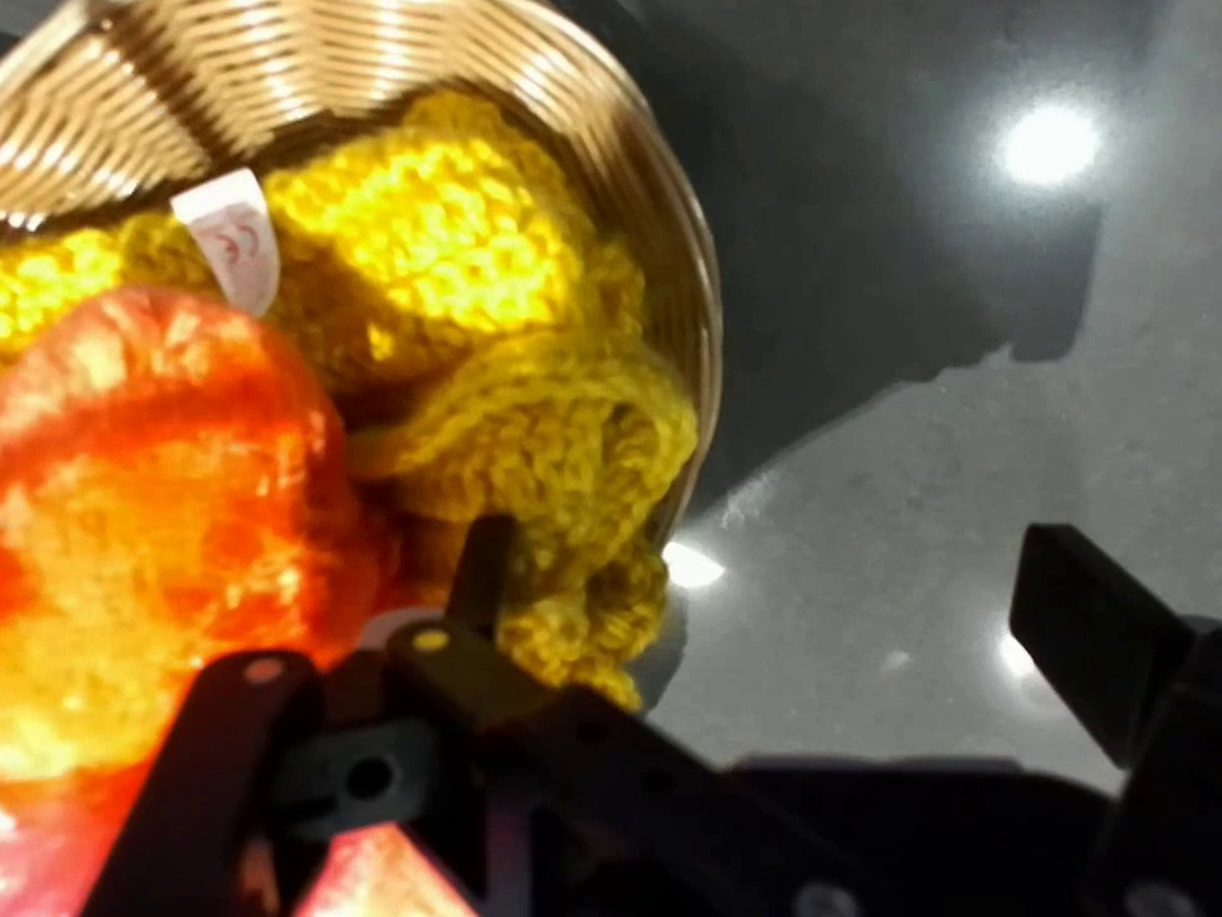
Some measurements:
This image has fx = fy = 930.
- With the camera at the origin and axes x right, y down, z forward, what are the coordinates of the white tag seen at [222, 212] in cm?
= (-6.8, -4.4, 16.7)
